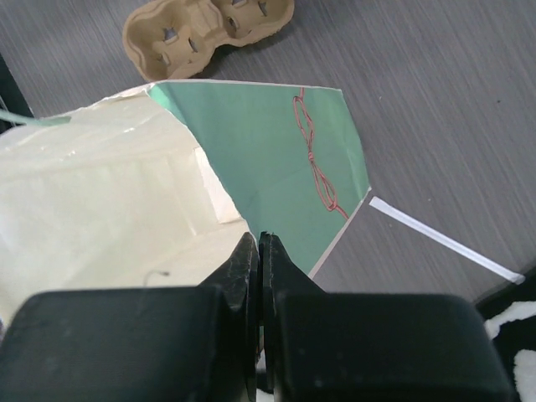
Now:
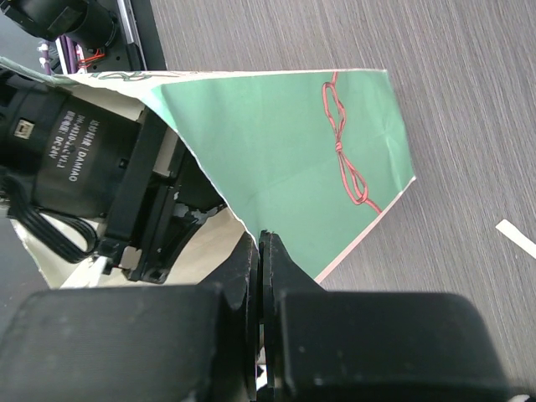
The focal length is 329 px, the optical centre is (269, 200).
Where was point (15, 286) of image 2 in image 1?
out of view
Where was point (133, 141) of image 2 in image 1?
moved
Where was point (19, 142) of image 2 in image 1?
moved
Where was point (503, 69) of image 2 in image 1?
[345, 68]
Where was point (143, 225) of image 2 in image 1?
moved
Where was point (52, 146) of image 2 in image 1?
out of view
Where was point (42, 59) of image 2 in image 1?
out of view
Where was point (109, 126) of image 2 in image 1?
moved
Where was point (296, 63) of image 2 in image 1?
hidden
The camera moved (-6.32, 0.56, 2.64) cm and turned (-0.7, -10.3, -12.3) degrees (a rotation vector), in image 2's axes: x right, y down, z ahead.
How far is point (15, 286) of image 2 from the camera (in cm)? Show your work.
In image 1: out of view, so can't triangulate
Estimated depth ≈ 52.9 cm
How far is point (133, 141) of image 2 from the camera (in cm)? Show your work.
In image 1: it moved, so can't triangulate
Estimated depth ≈ 15.6 cm
